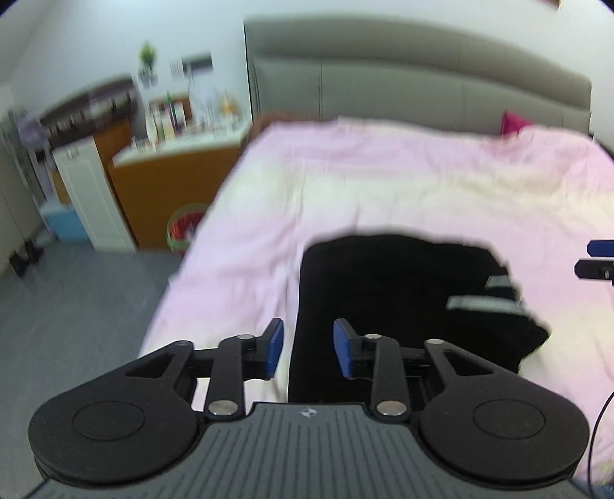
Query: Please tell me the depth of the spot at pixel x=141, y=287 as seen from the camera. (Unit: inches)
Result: 48.9 inches
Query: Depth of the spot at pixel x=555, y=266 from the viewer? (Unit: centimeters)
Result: 46.5 centimeters
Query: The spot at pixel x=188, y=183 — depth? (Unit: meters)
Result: 1.180 meters
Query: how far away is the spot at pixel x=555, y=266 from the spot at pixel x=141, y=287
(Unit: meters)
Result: 1.604 meters
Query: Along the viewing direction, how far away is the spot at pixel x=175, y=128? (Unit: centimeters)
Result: 127.2 centimeters
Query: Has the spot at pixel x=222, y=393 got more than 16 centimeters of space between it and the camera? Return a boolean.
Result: false
